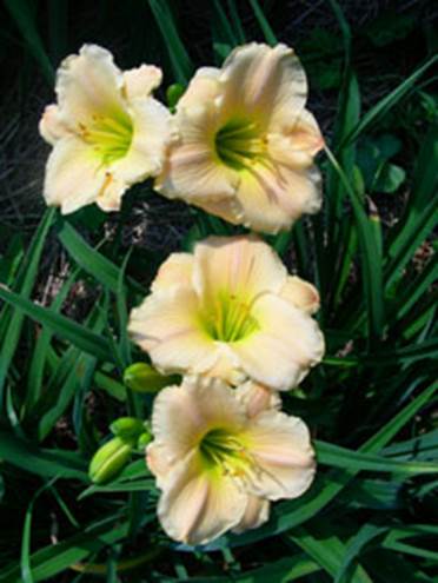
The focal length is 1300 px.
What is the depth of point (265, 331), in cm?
73.2
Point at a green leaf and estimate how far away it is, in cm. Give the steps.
Location: (91, 258)
Opposite edges: (57, 227), (144, 292)
Apparent size = sqrt((144 - 57)^2 + (292 - 227)^2) = 109 px
Physical size ≈ 7.0 cm
Distance = focal length * physical size / apparent size = 1300 * 7.0 / 109 = 83.5 cm
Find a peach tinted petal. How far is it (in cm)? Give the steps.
Location: (280, 344)
Opposite edges: (274, 389), (286, 302)
Apparent size = sqrt((286 - 274)^2 + (389 - 302)^2) = 88 px
Physical size ≈ 4.9 cm
Distance = focal length * physical size / apparent size = 1300 * 4.9 / 88 = 72.4 cm
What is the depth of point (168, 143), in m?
0.728
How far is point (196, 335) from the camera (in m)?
0.729
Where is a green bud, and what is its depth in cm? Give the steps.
Location: (146, 378)
Opposite edges: (124, 375), (177, 382)
Apparent size = sqrt((177 - 124)^2 + (382 - 375)^2) = 53 px
Physical size ≈ 3.1 cm
Distance = focal length * physical size / apparent size = 1300 * 3.1 / 53 = 76.0 cm
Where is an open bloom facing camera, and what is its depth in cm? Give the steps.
Location: (230, 315)
Opposite edges: (145, 300), (319, 331)
Apparent size = sqrt((319 - 145)^2 + (331 - 300)^2) = 177 px
Physical size ≈ 10.0 cm
Distance = focal length * physical size / apparent size = 1300 * 10.0 / 177 = 73.4 cm
